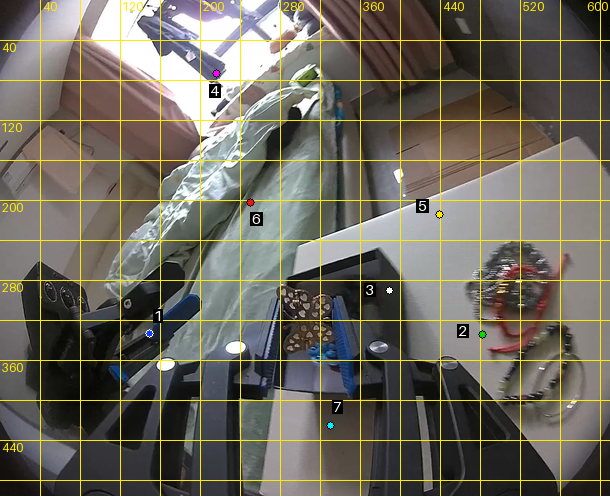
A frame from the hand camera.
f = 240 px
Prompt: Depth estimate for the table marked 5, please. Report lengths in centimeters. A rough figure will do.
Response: 22 cm

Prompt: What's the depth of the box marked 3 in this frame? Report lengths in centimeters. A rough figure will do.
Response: 18 cm

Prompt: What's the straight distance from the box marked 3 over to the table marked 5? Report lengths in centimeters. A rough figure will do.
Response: 11 cm

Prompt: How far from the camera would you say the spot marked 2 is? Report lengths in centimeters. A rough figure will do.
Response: 14 cm

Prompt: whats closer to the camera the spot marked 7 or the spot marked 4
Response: The spot marked 7

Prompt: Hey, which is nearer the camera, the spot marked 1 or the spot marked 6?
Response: The spot marked 1

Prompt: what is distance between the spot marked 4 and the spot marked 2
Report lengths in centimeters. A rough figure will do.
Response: 237 cm

